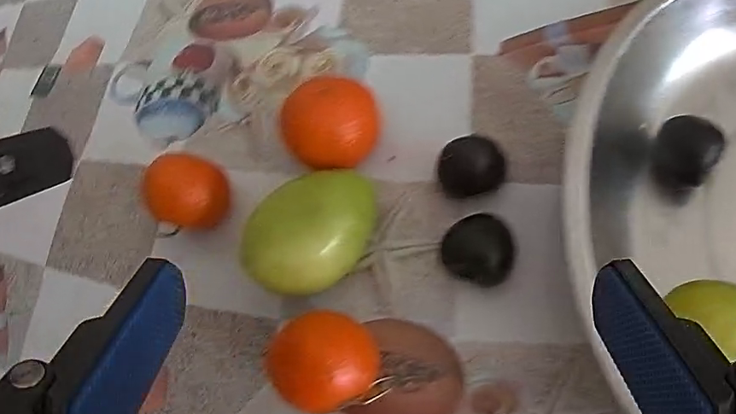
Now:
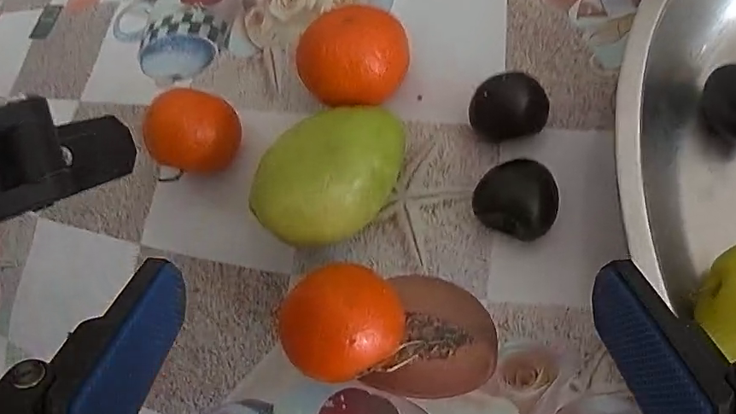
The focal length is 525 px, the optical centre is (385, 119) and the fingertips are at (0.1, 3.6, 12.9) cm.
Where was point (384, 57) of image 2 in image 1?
[357, 125]
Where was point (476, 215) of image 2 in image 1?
[443, 264]
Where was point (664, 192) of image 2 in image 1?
[618, 237]
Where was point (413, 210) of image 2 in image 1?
[386, 261]
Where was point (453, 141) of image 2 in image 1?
[422, 198]
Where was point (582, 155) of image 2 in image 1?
[540, 207]
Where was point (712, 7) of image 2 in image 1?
[666, 61]
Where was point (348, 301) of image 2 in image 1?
[328, 341]
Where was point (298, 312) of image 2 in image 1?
[284, 350]
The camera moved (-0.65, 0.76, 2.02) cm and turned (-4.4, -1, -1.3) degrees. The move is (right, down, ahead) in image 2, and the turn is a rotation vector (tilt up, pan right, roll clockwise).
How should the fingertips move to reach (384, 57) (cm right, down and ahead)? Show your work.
Same point in image 1: (357, 125)
Lens distortion: small
With the camera's turn undone = (357, 125) rotated by (4.4, 1, 1.3) degrees = (366, 84)
Shift in y = 84 - 57 = 27 px
Pixels from centre = 84 - 119 = -35 px
Depth = (focal length * move down - pixels from centre * move ahead) / shift = (525 * 0.76 - (-35) * 2.02) / 27 = (399 - (-70.7)) / 27 = 469.7 / 27 = 17.4 cm
Right of the camera = (x - centre x) * depth / focal length = (384 - 385) * 17.4 / 525 = 0.0 cm
Down from the camera = (y - centre y) * depth / focal length = (57 - 119) * 17.4 / 525 = -2.1 cm
From the fingertips = (right, down, depth) - fingertips = (0.0, -2.1, 17.4) - (0.1, 3.6, 12.9) = (-0.1, -5.7, 4.5) cm
Between the fingers? no
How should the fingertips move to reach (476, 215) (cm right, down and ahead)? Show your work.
Same point in image 1: (443, 264)
Lens distortion: small
With the camera's turn undone = (443, 264) rotated by (4.4, 1, 1.3) degrees = (448, 223)
Shift in x = 448 - 476 = -28 px
Pixels from centre = 448 - 385 = 63 px
Depth = (focal length * move right - pixels from centre * move ahead) / shift = (525 * (-0.65) - 63 * 2.02) / (-28) = (-341.25 - 127.26) / (-28) = -468.51 / (-28) = 16.7 cm
Right of the camera = (x - centre x) * depth / focal length = (476 - 385) * 16.7 / 525 = 2.9 cm
Down from the camera = (y - centre y) * depth / focal length = (215 - 119) * 16.7 / 525 = 3.1 cm
From the fingertips = (right, down, depth) - fingertips = (2.9, 3.1, 16.7) - (0.1, 3.6, 12.9) = (2.8, -0.5, 3.8) cm
Between the fingers? no
